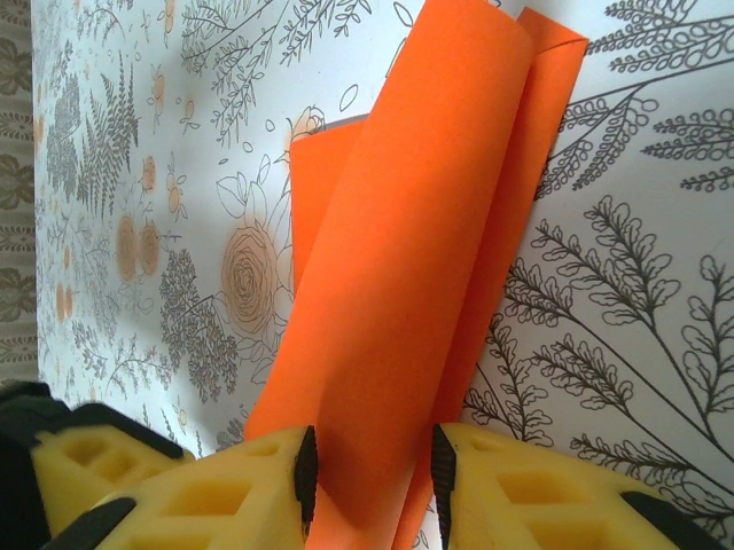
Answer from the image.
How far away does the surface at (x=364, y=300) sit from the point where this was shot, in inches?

3.2 inches.

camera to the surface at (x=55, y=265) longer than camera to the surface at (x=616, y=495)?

Yes.

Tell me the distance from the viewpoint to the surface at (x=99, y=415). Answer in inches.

5.5 inches.

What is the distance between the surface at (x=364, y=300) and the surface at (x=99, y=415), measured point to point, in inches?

4.4 inches.

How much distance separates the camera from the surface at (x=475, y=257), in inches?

3.2 inches.

